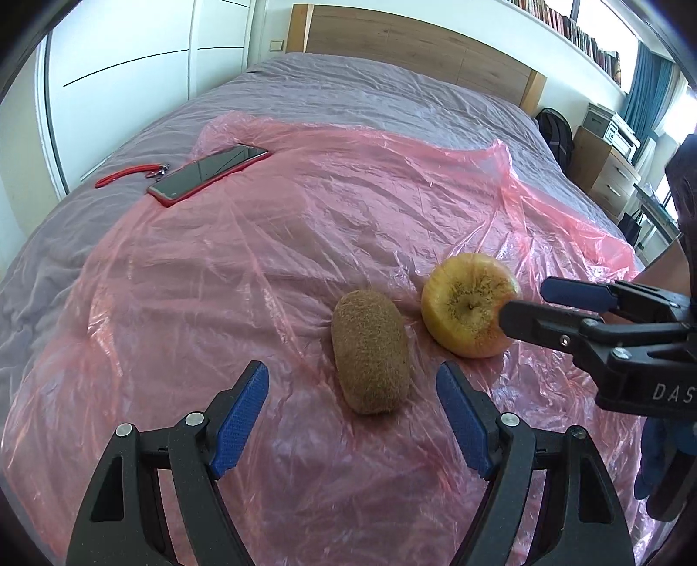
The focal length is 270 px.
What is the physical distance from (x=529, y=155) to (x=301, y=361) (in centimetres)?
92.9

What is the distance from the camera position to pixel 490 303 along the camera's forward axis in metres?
0.142

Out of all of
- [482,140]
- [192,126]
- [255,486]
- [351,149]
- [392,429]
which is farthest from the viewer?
[482,140]

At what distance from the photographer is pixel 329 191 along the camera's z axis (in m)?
0.230

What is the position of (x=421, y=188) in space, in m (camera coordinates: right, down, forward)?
(0.076, -0.112, 0.261)

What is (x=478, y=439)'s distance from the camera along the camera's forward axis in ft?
0.222

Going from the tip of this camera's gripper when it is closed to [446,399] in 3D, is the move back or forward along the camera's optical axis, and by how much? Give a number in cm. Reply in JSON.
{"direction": "back", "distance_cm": 3.0}

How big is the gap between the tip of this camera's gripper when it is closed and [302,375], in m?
0.027

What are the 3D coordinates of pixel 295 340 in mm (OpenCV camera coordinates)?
(-30, 26, 148)

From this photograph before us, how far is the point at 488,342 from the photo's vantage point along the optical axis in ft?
0.480

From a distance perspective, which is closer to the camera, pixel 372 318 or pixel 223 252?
pixel 372 318

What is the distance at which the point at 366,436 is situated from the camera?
125mm

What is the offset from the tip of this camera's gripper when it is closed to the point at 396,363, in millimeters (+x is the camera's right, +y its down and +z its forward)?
(25, 2, 4)

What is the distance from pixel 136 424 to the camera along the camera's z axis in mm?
95

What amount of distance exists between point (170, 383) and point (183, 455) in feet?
0.261

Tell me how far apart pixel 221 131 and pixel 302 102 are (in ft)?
0.836

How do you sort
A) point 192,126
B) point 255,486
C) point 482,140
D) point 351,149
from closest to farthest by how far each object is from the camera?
point 255,486 < point 351,149 < point 192,126 < point 482,140

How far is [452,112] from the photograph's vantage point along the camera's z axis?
2.549 ft

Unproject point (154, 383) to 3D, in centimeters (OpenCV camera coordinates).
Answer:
(-10.6, 4.9, 11.1)

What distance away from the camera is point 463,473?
110mm

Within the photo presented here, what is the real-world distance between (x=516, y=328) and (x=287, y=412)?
120mm

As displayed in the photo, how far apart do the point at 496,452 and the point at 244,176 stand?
0.297m

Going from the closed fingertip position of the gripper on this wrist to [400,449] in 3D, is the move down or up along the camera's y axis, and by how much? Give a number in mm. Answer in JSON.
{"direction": "down", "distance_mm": 48}

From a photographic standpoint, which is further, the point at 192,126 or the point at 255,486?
the point at 192,126

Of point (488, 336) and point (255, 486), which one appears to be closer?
point (255, 486)

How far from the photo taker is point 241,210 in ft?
0.644

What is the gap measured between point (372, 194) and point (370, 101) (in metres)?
0.563
